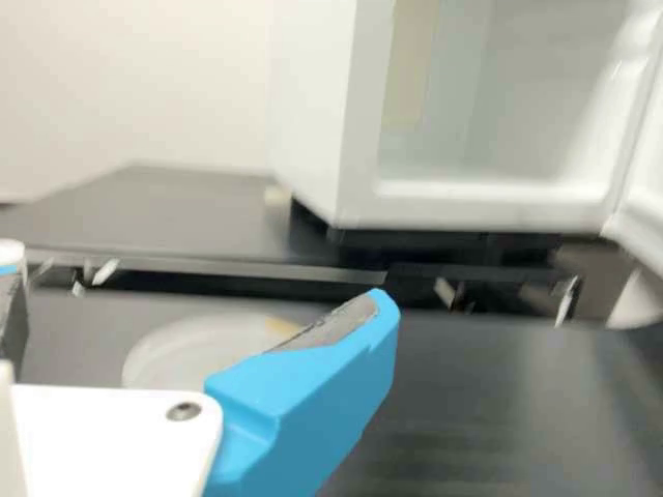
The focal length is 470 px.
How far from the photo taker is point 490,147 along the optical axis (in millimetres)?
676

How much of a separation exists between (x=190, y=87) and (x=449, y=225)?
29.68 inches

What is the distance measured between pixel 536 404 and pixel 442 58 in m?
0.58

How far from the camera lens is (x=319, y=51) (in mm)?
441

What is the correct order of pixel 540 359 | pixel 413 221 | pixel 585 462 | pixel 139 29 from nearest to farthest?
pixel 585 462 → pixel 540 359 → pixel 413 221 → pixel 139 29

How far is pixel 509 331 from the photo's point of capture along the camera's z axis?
31.9cm

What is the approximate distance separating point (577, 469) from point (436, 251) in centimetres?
25.7

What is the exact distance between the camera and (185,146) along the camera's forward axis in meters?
1.02

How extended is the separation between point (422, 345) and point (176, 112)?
878mm

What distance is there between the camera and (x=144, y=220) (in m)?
0.53

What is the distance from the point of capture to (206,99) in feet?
3.27

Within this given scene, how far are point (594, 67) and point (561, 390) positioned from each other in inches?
15.04

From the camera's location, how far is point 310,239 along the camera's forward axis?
1.680 ft

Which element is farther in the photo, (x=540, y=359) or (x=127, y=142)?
(x=127, y=142)

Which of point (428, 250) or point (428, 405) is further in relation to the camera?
point (428, 250)

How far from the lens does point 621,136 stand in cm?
45.5

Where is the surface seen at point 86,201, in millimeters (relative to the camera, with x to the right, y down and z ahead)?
(-311, -59, 597)

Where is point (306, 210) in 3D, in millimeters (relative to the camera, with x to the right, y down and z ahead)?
(-35, -51, 644)

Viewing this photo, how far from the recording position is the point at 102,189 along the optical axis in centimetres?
66.9

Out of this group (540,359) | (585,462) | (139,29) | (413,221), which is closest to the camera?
(585,462)

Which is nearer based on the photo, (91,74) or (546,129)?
(546,129)

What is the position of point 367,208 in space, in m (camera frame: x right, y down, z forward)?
(0.032, -0.035, 0.411)

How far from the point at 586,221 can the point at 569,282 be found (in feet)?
0.22
